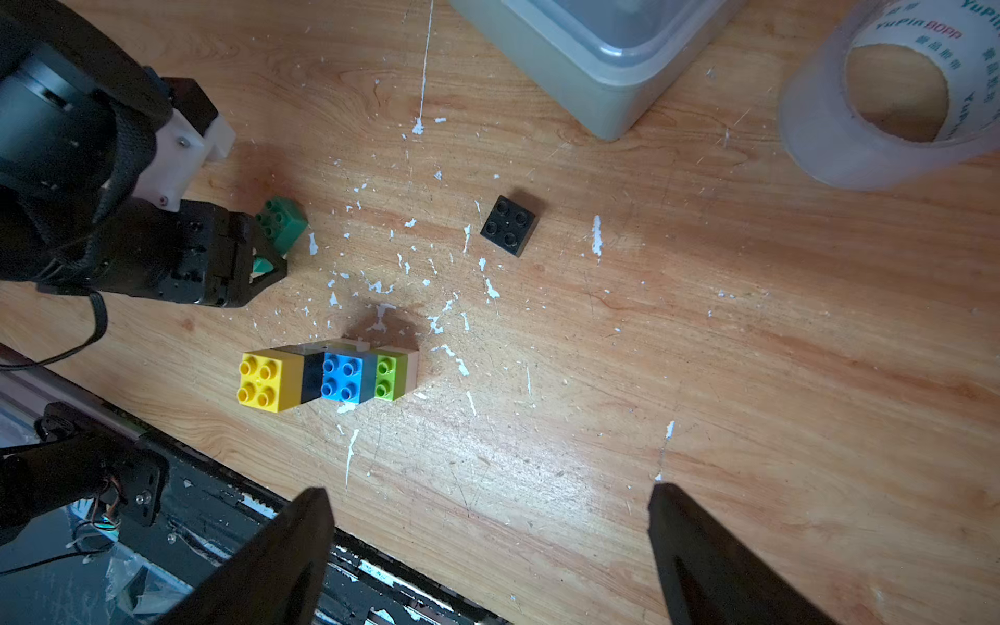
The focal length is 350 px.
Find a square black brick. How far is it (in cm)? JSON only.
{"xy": [508, 226], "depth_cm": 26.0}
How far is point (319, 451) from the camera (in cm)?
32.9
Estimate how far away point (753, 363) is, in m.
0.236
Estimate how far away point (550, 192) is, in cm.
27.2
